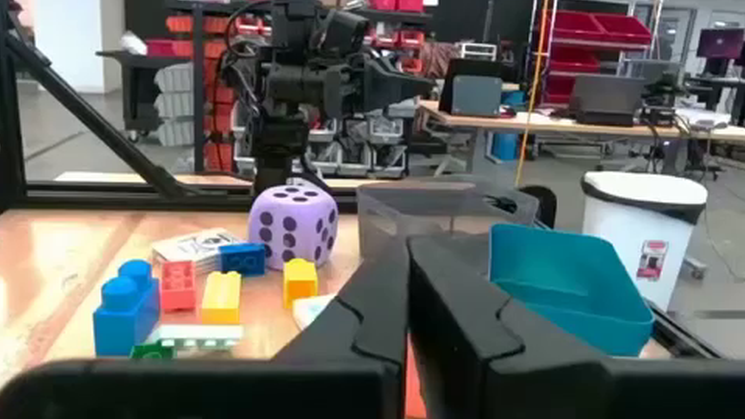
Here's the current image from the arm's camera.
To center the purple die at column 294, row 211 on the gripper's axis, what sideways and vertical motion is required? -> 0.075 metres to the left, 0.177 metres down
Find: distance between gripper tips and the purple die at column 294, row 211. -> 0.438 metres
